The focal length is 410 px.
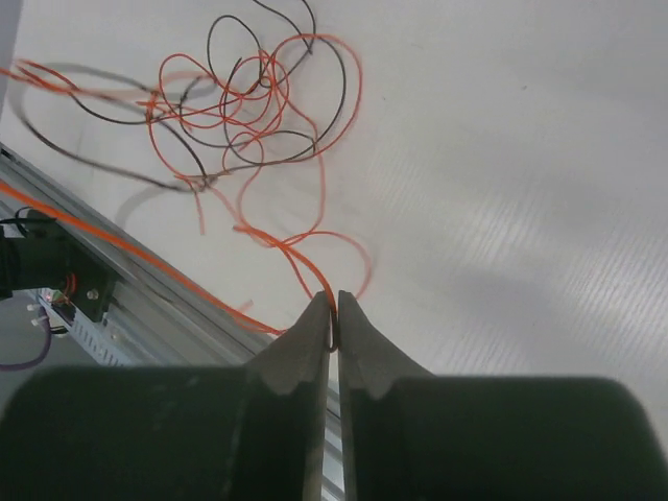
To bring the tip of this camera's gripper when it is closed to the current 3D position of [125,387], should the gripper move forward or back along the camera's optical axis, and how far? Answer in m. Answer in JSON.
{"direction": "back", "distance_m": 0.116}

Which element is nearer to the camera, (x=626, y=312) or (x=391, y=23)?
(x=626, y=312)

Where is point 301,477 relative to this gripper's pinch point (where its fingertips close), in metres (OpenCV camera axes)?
(-0.004, 0.015, -0.089)

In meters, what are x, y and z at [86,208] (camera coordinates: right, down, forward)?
(-0.311, -0.060, 0.505)

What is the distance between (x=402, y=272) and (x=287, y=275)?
106 mm

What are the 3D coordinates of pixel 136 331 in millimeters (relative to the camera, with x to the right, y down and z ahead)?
(-226, 86, 459)

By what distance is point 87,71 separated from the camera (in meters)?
0.497

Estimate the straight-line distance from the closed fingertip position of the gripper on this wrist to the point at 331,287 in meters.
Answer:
0.189

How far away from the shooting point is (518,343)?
0.891 ft

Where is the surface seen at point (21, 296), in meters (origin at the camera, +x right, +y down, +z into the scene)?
(-0.450, 0.059, 0.578)

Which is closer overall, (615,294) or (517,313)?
(615,294)

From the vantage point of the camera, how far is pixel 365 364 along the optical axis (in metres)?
0.081

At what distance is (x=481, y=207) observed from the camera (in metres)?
0.281

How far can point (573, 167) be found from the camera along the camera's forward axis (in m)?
0.254

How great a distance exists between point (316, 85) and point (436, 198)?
0.144 metres

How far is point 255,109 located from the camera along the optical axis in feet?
1.224

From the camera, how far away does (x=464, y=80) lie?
0.284 m

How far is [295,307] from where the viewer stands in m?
0.357

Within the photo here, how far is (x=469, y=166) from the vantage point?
0.284 meters

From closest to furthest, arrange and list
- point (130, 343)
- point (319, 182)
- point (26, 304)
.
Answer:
point (319, 182) < point (130, 343) < point (26, 304)

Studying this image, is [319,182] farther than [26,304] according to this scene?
No

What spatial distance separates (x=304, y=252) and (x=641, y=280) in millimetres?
237

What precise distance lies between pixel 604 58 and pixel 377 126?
0.151 meters

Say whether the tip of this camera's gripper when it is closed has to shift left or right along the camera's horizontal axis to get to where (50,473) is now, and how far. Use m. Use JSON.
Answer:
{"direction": "left", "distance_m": 0.019}

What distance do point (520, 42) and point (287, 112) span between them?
0.188 meters

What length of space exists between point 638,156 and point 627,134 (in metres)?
0.015

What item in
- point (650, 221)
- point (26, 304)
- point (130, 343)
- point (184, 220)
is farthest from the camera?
point (26, 304)
